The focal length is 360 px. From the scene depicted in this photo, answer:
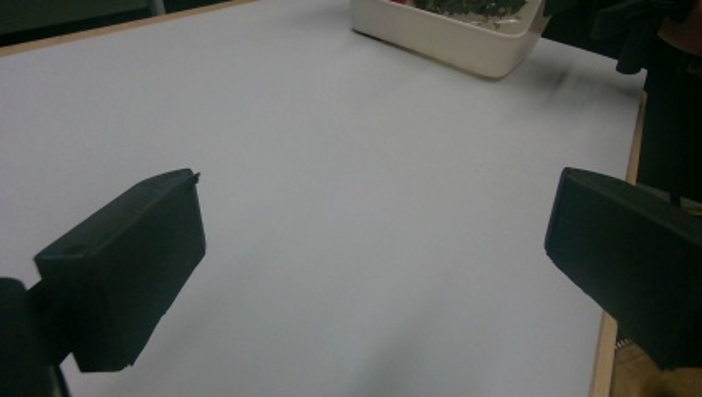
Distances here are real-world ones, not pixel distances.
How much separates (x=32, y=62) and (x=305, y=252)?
12.97 inches

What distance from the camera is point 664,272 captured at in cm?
6.0

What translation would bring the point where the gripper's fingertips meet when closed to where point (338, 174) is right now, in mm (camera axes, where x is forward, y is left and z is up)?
(147, 13, 13)

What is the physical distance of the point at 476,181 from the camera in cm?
26.8

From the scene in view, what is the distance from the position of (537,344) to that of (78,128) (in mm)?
328

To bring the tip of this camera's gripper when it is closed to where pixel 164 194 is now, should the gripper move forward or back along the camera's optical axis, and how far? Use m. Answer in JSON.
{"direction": "back", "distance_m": 0.037}

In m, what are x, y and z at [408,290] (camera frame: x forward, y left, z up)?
(0.192, -0.031, -0.049)

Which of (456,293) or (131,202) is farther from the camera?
(456,293)

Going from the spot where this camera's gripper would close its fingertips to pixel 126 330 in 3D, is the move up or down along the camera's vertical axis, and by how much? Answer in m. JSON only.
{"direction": "down", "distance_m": 0.026}

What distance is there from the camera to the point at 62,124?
0.262 meters

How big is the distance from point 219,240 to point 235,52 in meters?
0.267

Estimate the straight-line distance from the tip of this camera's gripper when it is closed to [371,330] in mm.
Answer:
94

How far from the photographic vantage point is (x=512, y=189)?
0.872 ft

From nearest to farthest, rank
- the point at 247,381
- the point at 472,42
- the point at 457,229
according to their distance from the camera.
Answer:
1. the point at 247,381
2. the point at 457,229
3. the point at 472,42

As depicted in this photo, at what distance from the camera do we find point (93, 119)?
0.270 metres

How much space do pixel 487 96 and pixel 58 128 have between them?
377 mm

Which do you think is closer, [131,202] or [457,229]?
[131,202]

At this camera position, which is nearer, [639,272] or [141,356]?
[639,272]

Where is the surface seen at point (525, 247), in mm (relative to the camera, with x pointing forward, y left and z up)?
(225, -110, -30)

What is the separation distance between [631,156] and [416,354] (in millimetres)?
294

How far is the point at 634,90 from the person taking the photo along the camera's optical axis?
436 millimetres

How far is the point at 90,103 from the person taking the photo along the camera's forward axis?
286 mm

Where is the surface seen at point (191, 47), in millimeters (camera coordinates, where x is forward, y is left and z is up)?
(384, 172, 164)

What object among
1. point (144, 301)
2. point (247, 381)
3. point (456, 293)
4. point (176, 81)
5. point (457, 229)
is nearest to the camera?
point (144, 301)

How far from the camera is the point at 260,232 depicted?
20.9 centimetres

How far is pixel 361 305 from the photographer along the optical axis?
182mm

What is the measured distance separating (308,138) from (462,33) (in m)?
0.226
